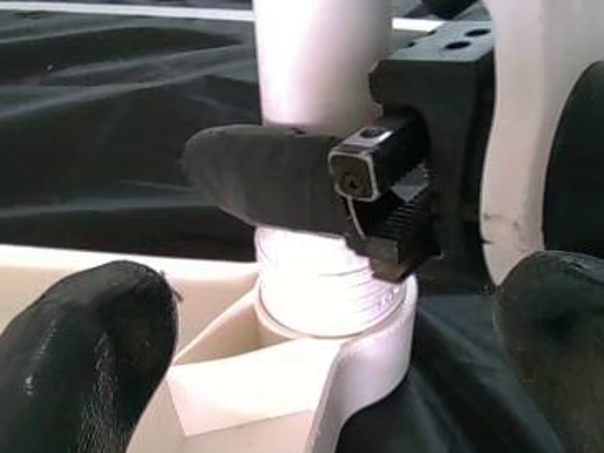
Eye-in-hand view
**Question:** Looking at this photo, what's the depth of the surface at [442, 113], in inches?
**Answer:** Approximately 5.2 inches

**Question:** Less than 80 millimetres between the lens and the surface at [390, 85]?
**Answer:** Nope

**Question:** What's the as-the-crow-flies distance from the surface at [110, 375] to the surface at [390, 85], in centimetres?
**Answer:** Approximately 8.8 centimetres

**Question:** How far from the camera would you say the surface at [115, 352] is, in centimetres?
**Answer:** Approximately 7.9 centimetres

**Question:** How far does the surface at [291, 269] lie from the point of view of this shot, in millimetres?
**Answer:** Approximately 230 millimetres

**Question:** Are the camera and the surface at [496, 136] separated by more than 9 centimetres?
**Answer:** Yep

